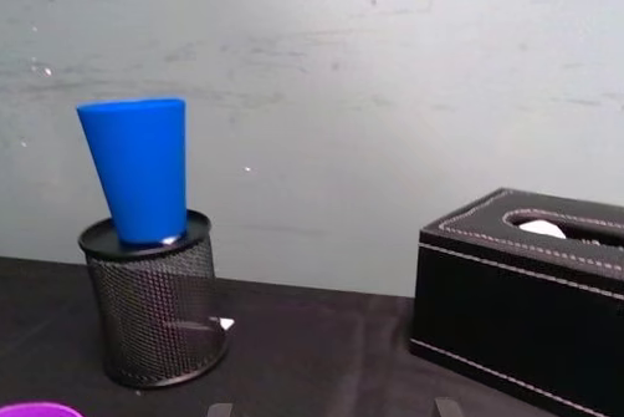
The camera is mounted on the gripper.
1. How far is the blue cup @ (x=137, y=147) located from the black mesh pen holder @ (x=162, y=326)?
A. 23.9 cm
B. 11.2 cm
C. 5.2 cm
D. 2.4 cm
B. 11.2 cm
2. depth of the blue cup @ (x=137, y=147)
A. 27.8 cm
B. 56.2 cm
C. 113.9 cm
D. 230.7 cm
A. 27.8 cm
